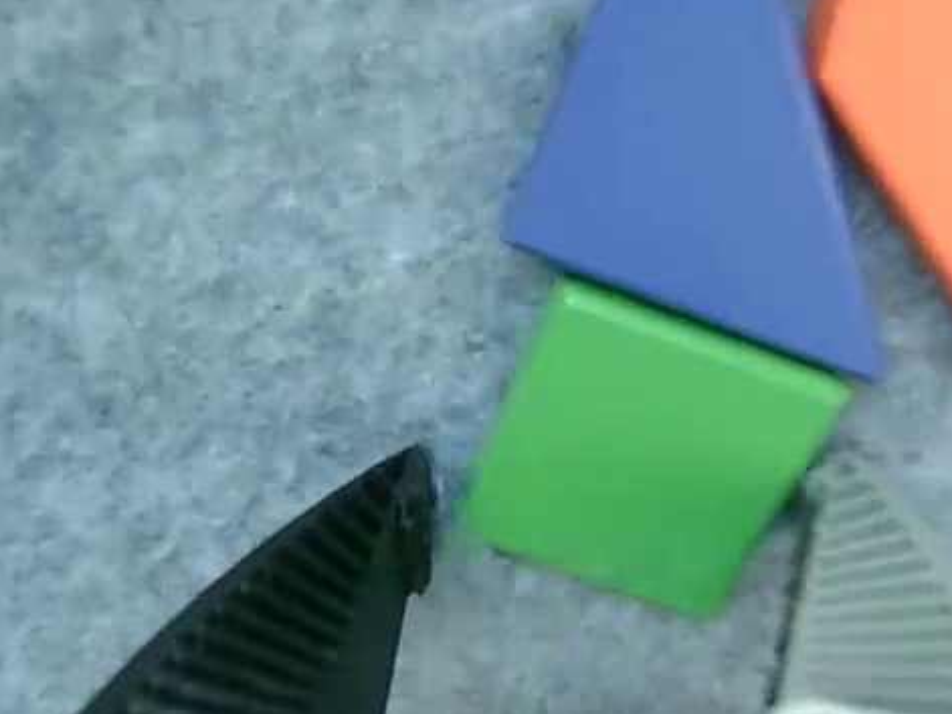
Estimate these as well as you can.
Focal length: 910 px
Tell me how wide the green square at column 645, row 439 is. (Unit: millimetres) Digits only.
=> 33
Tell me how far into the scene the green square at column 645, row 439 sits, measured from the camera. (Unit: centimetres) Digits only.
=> 10.0
